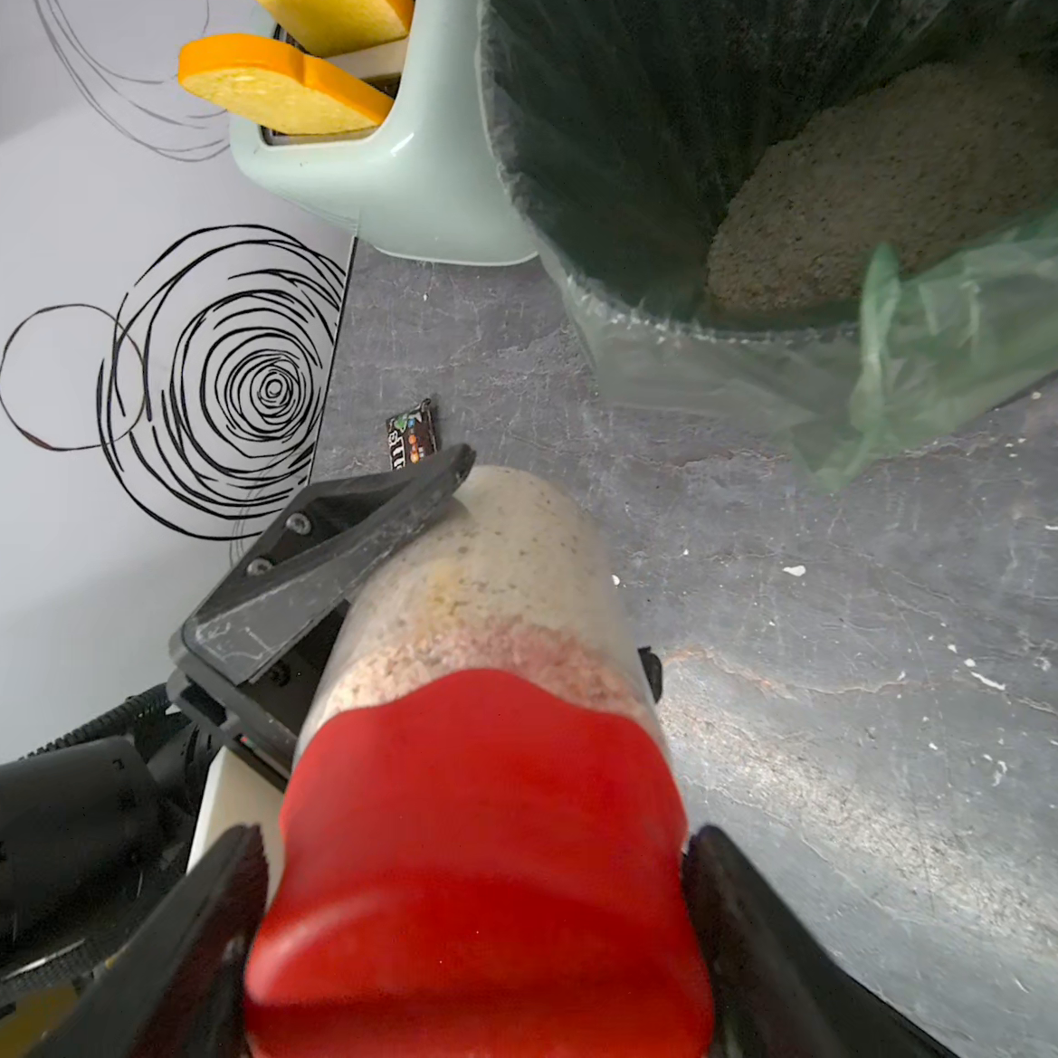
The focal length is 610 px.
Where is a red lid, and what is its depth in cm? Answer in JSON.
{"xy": [478, 924], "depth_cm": 6.9}
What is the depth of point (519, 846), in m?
0.07
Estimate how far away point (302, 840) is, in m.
0.08
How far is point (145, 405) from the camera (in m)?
0.58
